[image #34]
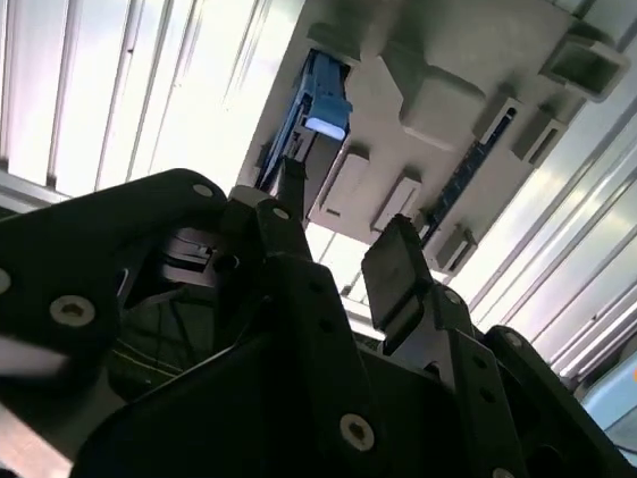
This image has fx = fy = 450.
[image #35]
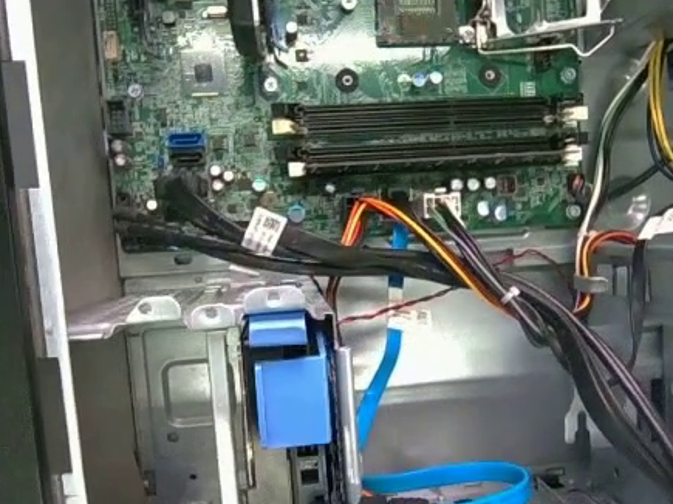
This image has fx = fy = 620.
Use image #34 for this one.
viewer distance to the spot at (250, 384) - 73 mm.
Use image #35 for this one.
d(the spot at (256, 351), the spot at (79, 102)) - 156 mm.
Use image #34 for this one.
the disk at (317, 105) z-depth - 184 mm.
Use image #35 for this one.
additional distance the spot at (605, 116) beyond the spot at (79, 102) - 61 mm.
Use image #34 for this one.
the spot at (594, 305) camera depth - 437 mm.
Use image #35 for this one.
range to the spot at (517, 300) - 269 mm.
